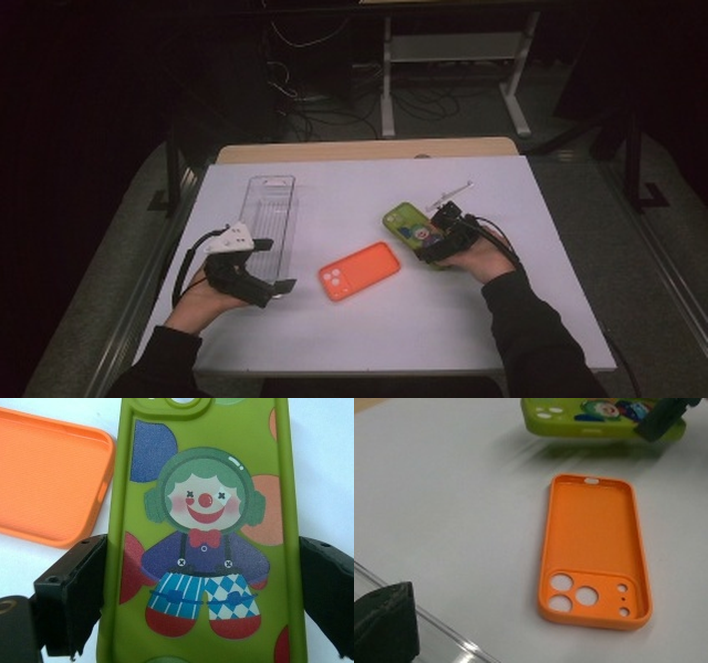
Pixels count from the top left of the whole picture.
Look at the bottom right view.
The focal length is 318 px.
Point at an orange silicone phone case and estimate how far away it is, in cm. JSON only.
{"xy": [596, 547], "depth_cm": 25.1}
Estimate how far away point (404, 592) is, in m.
0.078
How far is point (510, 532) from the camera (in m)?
0.258
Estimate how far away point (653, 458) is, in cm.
34.0
